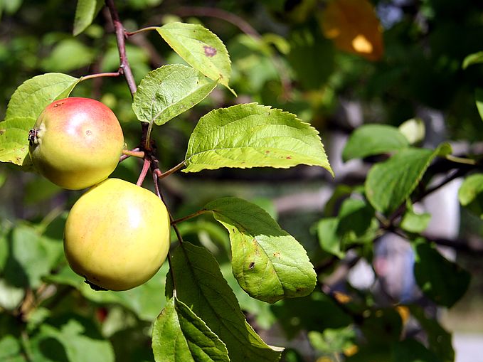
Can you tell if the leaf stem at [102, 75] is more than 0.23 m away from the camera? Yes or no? yes
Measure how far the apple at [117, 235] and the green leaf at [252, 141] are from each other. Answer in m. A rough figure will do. 0.09 m
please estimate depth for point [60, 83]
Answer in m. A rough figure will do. 0.50 m
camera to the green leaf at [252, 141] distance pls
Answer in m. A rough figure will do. 0.45 m
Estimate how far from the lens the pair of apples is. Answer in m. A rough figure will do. 0.43 m
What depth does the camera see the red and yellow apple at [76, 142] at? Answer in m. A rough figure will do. 0.43 m
